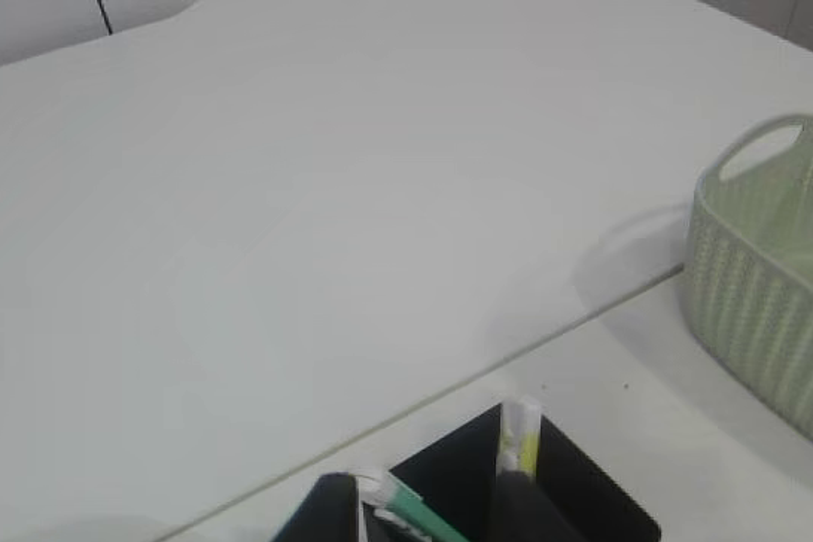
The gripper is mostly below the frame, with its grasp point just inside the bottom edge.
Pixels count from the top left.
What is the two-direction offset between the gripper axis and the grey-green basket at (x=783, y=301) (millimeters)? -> 169 millimeters to the right; 35 millimeters down.
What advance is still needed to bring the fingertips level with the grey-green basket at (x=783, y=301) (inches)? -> 8.7 inches.
